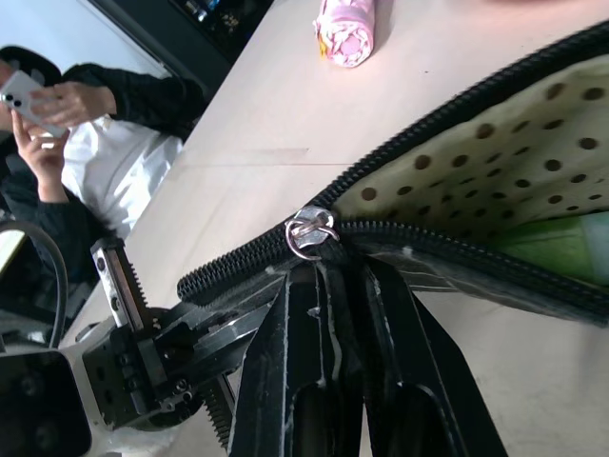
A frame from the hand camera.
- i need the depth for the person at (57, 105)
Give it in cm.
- Approx. 71.9 centimeters.
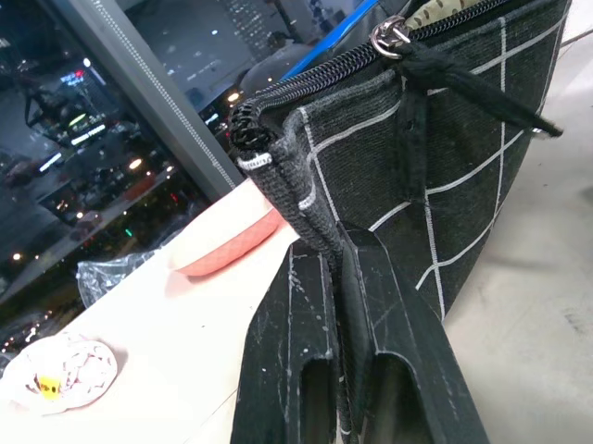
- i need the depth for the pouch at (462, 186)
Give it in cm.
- Approx. 14.4 centimeters.
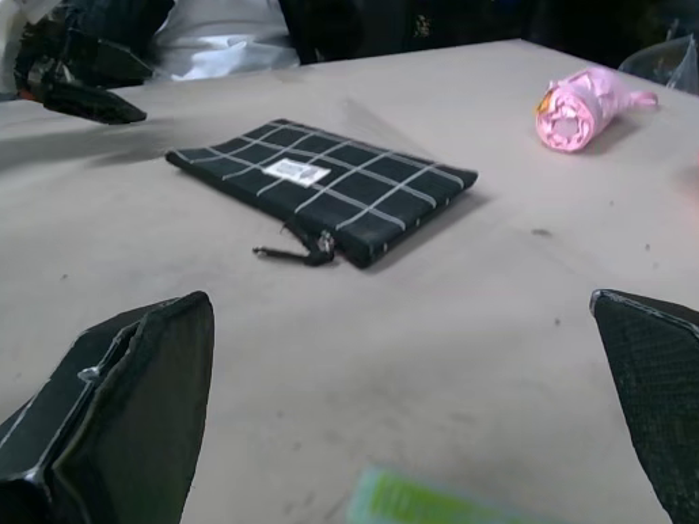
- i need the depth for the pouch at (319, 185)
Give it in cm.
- Approx. 37.6 centimeters.
